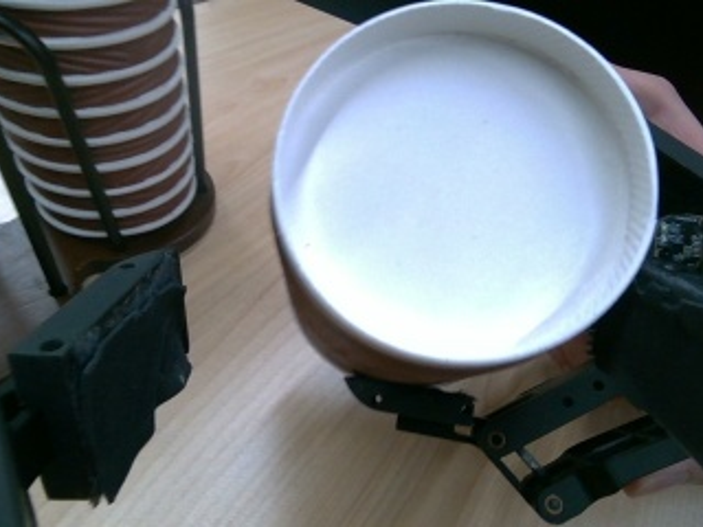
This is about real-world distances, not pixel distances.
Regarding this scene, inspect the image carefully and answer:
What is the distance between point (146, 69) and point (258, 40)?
32.7 centimetres

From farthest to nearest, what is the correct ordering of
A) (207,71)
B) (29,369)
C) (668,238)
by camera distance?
1. (207,71)
2. (668,238)
3. (29,369)

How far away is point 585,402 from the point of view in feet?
0.458

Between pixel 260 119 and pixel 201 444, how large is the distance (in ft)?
0.873

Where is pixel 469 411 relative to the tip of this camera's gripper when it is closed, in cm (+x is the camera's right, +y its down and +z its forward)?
(2.8, 3.8, 3.2)

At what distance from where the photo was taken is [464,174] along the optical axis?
106mm

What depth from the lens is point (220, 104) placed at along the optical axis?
0.389 meters

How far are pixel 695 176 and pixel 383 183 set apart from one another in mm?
104

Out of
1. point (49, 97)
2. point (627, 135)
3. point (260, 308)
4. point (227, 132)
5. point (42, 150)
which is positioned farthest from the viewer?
point (227, 132)

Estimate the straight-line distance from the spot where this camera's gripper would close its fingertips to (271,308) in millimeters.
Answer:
147

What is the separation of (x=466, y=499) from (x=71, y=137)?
0.725ft

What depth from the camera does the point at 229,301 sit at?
251 millimetres

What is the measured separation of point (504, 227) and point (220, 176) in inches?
10.08

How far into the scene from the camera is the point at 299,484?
0.627ft

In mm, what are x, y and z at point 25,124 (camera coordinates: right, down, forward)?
(-139, -60, 199)

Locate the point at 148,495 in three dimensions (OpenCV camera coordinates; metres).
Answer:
(-0.078, 0.089, 0.181)

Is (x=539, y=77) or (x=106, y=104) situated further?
(x=106, y=104)

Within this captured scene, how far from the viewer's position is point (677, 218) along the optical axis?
0.471 feet

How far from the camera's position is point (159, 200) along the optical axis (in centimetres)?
24.7

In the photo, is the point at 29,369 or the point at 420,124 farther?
the point at 420,124

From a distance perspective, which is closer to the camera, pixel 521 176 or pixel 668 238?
pixel 521 176

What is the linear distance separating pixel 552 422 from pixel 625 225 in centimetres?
7.0

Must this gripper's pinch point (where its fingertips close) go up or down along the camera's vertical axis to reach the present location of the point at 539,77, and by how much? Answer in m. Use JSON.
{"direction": "up", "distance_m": 0.048}

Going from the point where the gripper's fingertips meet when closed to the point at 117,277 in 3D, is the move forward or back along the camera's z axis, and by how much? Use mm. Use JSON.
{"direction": "back", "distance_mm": 28}

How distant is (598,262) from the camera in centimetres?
9.8

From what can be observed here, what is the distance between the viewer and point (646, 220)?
91 millimetres

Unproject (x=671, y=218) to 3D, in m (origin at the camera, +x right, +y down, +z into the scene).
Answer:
(0.097, -0.014, 0.145)
